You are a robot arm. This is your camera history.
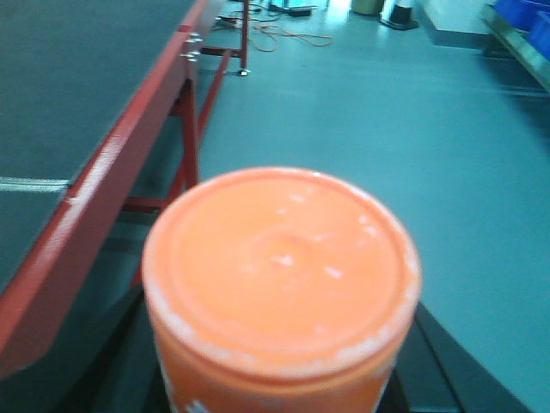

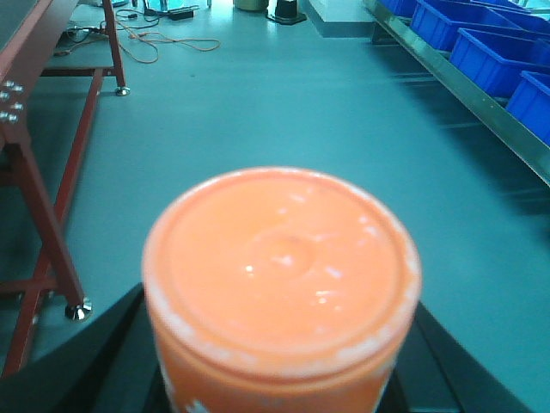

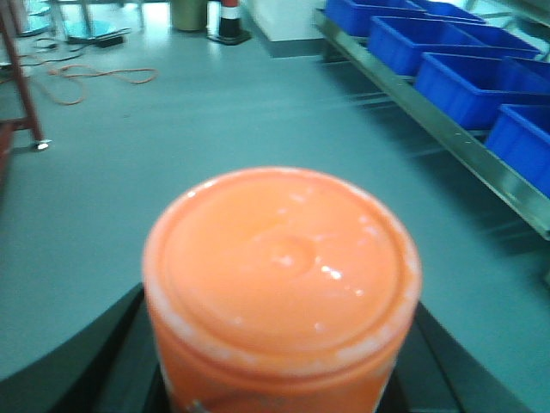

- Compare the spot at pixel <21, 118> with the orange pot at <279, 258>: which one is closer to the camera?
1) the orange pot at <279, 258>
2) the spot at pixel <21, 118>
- 1
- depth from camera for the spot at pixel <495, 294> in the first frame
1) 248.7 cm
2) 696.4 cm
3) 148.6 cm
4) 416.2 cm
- 3
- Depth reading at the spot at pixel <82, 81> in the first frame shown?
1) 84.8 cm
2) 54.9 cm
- 1
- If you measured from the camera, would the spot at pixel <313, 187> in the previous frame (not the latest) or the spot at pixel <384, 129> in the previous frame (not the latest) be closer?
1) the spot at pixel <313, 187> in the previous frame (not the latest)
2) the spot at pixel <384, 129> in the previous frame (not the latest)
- 1
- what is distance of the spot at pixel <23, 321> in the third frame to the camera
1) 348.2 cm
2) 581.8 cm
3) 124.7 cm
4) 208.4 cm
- 3
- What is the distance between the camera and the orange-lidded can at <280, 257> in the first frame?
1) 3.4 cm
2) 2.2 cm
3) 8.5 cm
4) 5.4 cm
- 3
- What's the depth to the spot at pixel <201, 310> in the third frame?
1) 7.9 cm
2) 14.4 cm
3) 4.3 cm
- 1
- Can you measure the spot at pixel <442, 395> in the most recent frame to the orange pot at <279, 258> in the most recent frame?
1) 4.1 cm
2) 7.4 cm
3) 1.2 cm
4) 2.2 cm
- 1
